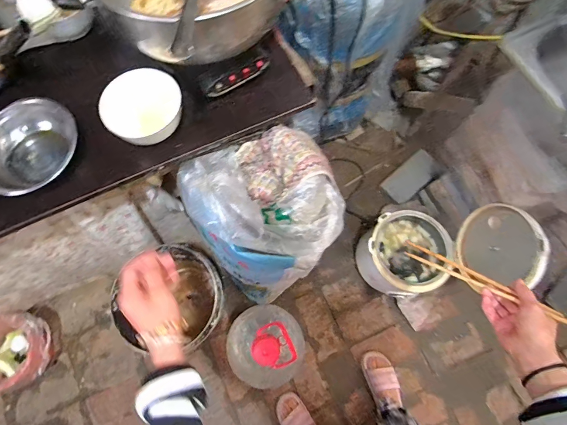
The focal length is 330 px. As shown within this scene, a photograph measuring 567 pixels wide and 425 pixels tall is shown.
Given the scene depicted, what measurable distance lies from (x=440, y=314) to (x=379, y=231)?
0.441 meters

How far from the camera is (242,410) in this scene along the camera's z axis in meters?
1.168

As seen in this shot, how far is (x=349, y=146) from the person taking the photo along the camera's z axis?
1.453m

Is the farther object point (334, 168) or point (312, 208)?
point (334, 168)

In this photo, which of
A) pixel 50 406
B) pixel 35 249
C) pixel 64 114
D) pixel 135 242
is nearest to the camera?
pixel 64 114

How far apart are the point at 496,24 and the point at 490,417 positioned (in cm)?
143.3

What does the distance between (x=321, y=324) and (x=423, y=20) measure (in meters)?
1.125

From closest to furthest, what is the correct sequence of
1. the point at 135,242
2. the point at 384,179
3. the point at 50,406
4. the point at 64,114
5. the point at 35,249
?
the point at 64,114 → the point at 35,249 → the point at 135,242 → the point at 50,406 → the point at 384,179

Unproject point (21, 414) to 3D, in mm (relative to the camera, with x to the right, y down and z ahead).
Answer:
(-905, 698, 1079)

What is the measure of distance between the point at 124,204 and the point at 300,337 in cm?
65.3

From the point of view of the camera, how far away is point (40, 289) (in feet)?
3.484

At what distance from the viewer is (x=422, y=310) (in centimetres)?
130.9

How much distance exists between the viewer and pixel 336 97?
3.367ft

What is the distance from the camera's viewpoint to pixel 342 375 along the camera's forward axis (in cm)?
123.5

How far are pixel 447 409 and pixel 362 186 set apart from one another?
0.870 m

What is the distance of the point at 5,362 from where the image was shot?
1.037m

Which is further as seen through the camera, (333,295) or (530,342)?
(333,295)

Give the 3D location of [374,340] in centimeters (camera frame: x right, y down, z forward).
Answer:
(33.6, 47.9, 127.9)

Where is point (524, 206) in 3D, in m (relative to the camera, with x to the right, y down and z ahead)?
(0.683, -0.018, 1.012)

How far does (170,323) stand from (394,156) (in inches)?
51.52

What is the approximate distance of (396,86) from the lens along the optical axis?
145.1cm

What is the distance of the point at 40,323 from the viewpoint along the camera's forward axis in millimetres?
1020

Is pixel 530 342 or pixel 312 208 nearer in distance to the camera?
pixel 530 342
